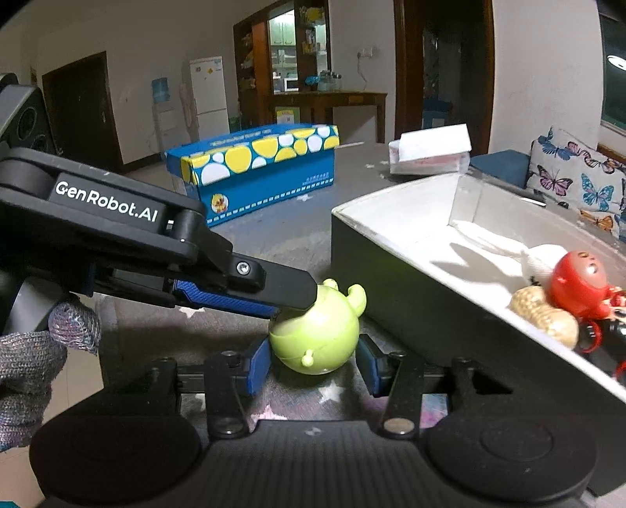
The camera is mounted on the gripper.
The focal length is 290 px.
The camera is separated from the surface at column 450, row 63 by 276 centimetres.
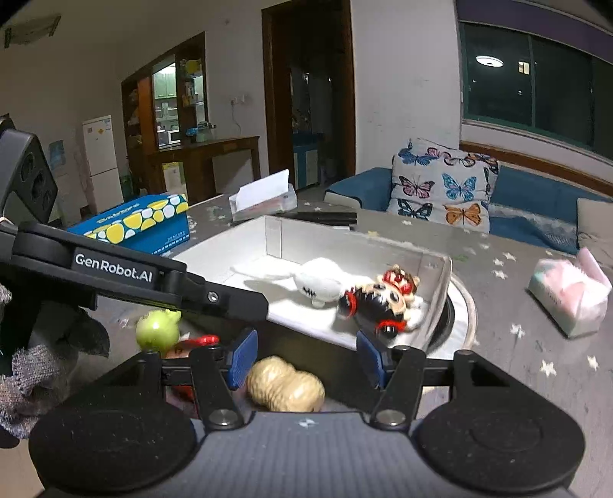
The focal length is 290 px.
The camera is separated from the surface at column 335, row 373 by 21 centimetres.
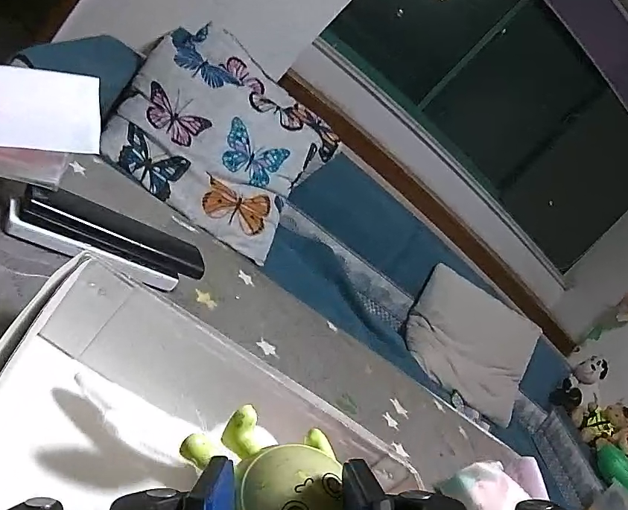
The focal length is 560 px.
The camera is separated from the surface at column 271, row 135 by 168 centimetres.
